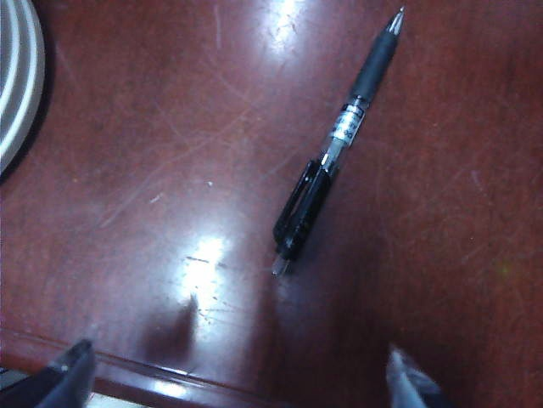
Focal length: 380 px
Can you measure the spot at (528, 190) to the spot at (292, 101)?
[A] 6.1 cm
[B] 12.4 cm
B
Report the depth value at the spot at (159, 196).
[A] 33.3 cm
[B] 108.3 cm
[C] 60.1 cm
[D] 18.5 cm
D
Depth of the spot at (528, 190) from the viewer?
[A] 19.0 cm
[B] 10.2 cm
A
